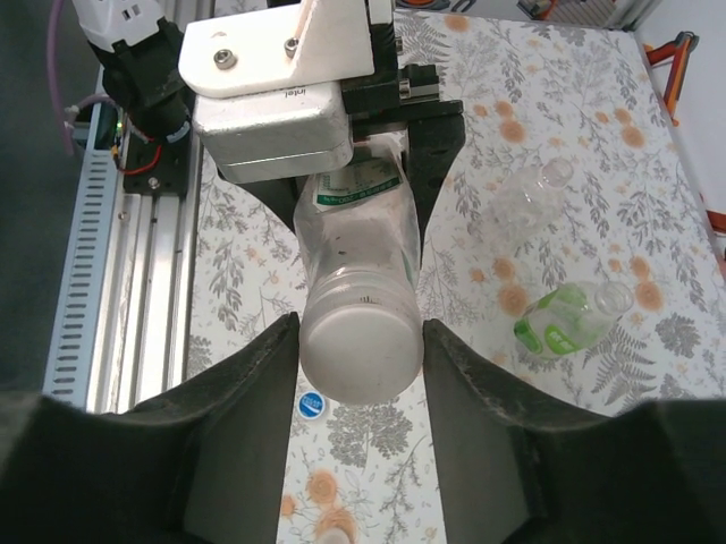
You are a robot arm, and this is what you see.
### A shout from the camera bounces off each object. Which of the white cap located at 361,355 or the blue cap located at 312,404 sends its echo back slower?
The blue cap.

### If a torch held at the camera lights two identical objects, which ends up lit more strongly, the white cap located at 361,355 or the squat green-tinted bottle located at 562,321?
The white cap.

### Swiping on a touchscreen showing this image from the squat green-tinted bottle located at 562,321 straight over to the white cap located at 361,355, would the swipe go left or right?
Left.

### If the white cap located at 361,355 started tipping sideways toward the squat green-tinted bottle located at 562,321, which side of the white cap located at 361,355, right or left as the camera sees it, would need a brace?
Right.

